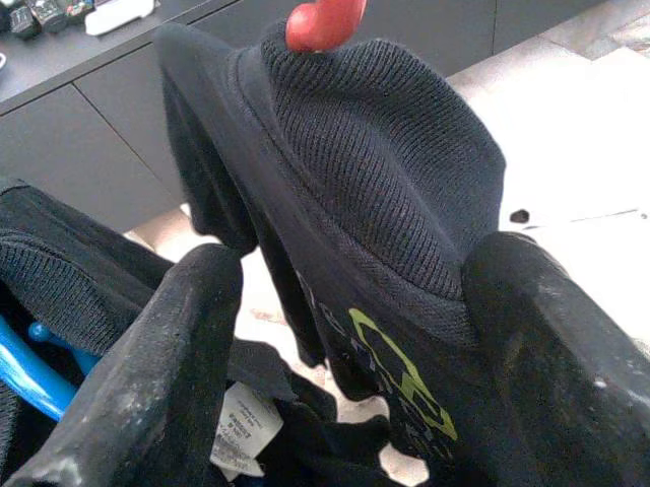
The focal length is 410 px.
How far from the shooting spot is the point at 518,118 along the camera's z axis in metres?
1.008

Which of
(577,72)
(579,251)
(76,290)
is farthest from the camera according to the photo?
(577,72)

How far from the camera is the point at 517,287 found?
75 millimetres

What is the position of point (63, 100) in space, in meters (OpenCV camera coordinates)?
(-0.411, -0.226, 0.634)

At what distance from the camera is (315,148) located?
0.090 meters

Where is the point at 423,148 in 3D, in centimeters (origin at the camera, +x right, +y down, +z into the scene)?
(2.4, -2.3, 9.8)

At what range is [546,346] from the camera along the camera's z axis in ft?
0.213

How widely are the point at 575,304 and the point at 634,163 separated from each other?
104.0 cm

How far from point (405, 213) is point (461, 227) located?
0.018m

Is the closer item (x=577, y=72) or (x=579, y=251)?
(x=579, y=251)

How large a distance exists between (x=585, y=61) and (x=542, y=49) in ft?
0.380

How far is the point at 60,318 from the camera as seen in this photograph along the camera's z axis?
12.3 cm

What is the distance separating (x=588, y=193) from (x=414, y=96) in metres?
0.940

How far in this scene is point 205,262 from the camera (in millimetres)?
84

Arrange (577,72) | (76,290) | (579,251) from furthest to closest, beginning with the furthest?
1. (577,72)
2. (579,251)
3. (76,290)

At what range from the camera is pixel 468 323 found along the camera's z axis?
0.290 feet

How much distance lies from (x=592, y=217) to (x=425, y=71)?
2.967 feet

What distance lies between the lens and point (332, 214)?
0.094 m

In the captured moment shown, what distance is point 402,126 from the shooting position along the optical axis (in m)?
0.097

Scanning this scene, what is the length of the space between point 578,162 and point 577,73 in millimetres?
301

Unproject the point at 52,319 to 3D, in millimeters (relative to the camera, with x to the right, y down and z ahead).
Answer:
(-83, 23, 122)

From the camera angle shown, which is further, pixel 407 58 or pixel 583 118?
pixel 583 118

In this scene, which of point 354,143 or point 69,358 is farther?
point 69,358
